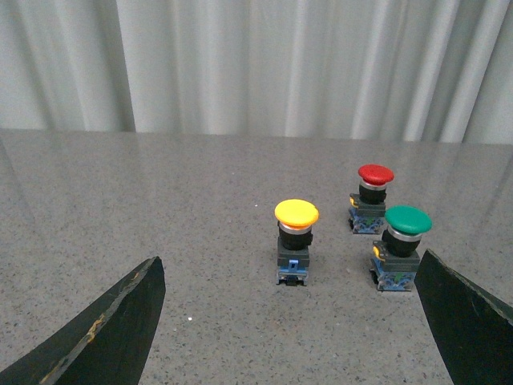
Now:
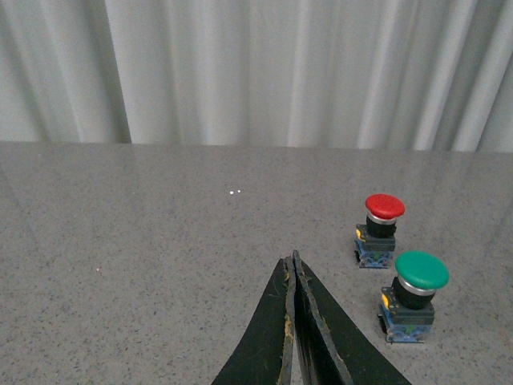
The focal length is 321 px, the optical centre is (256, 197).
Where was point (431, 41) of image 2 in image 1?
[419, 37]
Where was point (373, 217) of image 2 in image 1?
[365, 184]
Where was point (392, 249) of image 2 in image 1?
[383, 215]
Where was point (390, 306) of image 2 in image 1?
[381, 255]
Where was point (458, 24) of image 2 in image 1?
[444, 21]
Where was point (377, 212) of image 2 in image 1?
[369, 179]
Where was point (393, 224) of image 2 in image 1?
[383, 190]
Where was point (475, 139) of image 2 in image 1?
[461, 130]
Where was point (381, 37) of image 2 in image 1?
[373, 32]
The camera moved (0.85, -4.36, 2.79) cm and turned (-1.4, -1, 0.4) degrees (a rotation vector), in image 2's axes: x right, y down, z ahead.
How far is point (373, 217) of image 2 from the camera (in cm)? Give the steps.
In image 1: (365, 184)
Lens distortion: small
Without the rotation = (365, 184) rotated by (1.4, 1, -0.4) degrees = (371, 175)
Shift in y = 175 - 217 = -42 px
Pixels from centre = 175 - 197 = -22 px
Depth = (focal length * move down - pixels from centre * move ahead) / shift = (321 * (-4.36) - (-22) * 2.79) / (-42) = (-1399.56 - (-61.38)) / (-42) = -1338.18 / (-42) = 31.9 cm
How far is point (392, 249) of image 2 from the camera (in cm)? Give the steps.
In image 1: (383, 215)
Lens distortion: small
Without the rotation = (383, 215) rotated by (1.4, 1, -0.4) degrees = (389, 206)
Shift in y = 206 - 249 = -43 px
Pixels from centre = 206 - 197 = 9 px
Depth = (focal length * move down - pixels from centre * move ahead) / shift = (321 * (-4.36) - 9 * 2.79) / (-43) = (-1399.56 - 25.11) / (-43) = -1424.67 / (-43) = 33.1 cm
